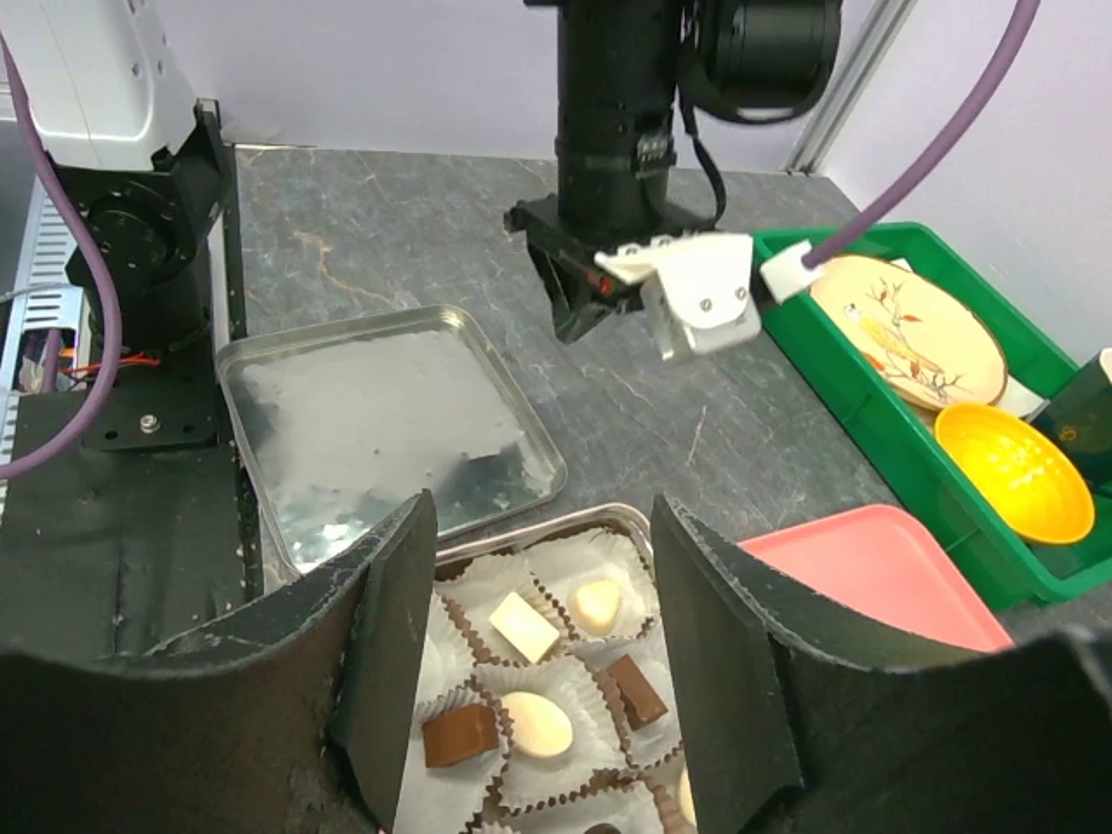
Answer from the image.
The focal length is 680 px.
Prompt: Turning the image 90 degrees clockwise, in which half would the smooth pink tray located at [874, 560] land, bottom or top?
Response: bottom

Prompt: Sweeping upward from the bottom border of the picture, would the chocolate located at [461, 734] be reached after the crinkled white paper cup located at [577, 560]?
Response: no

